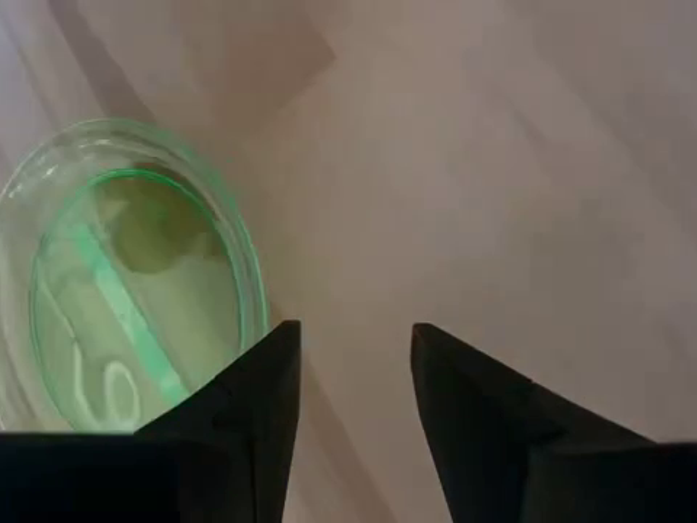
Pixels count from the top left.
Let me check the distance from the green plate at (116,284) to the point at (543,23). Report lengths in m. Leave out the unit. 0.176
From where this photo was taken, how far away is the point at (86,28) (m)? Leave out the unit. 0.196
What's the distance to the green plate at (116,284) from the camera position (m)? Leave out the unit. 0.188
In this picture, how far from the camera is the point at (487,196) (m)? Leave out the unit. 0.137
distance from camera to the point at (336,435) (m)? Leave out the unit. 0.155
